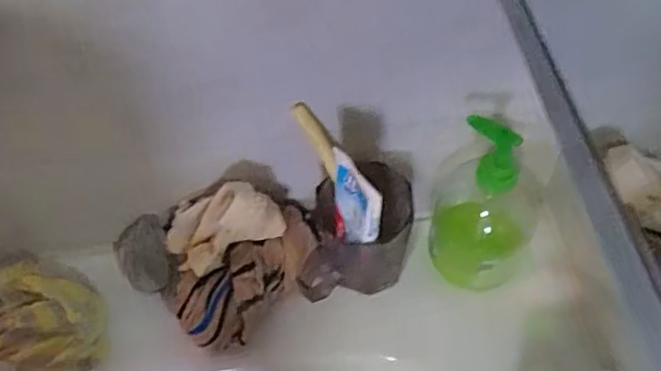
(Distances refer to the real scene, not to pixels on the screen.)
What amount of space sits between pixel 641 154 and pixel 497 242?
136 millimetres

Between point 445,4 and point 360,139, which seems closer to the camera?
point 445,4

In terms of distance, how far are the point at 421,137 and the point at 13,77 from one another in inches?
11.71

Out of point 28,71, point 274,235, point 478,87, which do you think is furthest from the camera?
point 274,235

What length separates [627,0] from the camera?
421 mm

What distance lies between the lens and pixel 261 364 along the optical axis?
1.767 feet

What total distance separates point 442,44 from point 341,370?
286 millimetres

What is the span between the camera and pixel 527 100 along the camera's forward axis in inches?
18.67

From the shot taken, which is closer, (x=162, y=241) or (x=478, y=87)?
(x=478, y=87)

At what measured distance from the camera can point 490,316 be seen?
1.785 feet

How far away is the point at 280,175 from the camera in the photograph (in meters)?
0.531

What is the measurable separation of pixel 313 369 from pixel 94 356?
0.591 ft

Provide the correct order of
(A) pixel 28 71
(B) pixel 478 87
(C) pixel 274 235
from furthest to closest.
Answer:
(C) pixel 274 235 → (B) pixel 478 87 → (A) pixel 28 71

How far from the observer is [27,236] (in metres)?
0.548

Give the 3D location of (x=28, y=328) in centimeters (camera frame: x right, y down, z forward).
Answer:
(-23.5, 11.2, 48.9)

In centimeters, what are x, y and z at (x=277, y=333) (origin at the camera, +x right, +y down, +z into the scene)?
(-4.6, 12.7, 54.3)

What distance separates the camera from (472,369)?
536 mm

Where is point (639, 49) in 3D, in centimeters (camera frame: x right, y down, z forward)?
(21.8, -9.6, 44.6)

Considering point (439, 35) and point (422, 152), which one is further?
point (422, 152)

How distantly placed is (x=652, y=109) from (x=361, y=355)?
0.306 meters

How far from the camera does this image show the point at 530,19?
43.1 centimetres

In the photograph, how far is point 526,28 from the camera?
1.430 ft

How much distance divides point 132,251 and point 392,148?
0.238 meters
